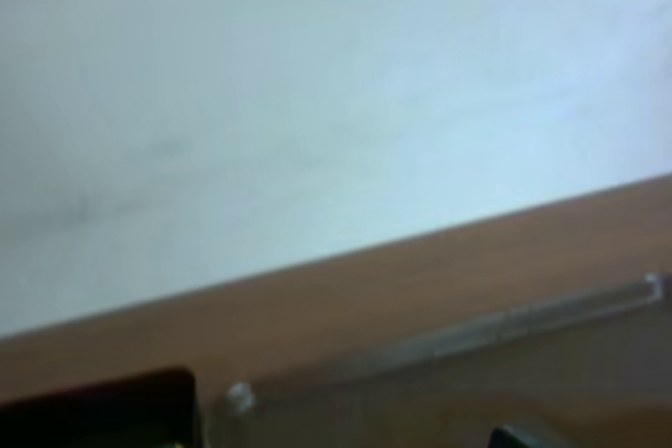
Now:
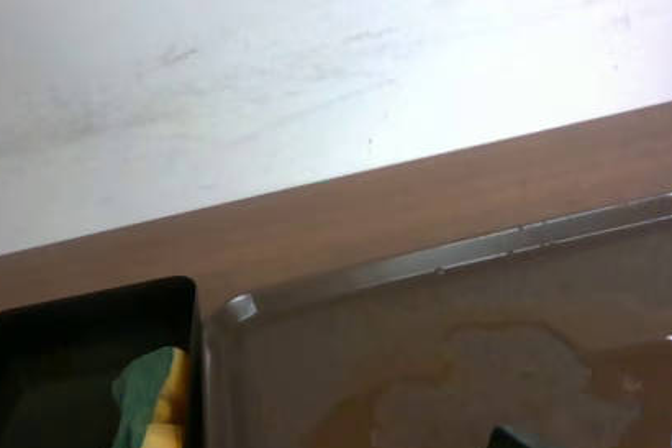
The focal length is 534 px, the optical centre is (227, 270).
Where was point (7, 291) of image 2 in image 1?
[0, 377]
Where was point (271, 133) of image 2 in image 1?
[261, 217]
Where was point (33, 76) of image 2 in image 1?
[32, 166]
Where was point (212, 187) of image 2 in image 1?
[205, 269]
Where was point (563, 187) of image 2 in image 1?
[543, 269]
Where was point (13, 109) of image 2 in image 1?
[12, 197]
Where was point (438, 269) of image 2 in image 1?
[431, 354]
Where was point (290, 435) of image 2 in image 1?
out of view
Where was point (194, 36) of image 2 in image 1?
[187, 129]
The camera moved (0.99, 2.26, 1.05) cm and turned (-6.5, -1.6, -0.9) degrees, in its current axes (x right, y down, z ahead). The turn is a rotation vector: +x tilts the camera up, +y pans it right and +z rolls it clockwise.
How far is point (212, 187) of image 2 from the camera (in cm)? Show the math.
Match in image 1: (205, 269)
Lens distortion: small
Without the rotation = (205, 269) rotated by (6.5, 1.6, 0.9) degrees = (220, 208)
Shift in y = 208 − 187 = 21 px
Pixels from centre = 208 − 270 = -62 px
Depth = (focal length × move down − pixels from centre × move ahead) ÷ shift = (534 × 2.26 − (-62) × 1.05) ÷ 21 = (1206.84 − (-65.1)) ÷ 21 = 1271.94 ÷ 21 = 60.6 cm
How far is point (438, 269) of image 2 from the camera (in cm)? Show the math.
Match in image 1: (431, 354)
Lens distortion: small
Without the rotation = (431, 354) rotated by (6.5, 1.6, 0.9) degrees = (445, 297)
Shift in y = 297 − 269 = 28 px
Pixels from centre = 297 − 270 = 27 px
Depth = (focal length × move down − pixels from centre × move ahead) ÷ shift = (534 × 2.26 − 27 × 1.05) ÷ 28 = (1206.84 − 28.35) ÷ 28 = 1178.49 ÷ 28 = 42.1 cm
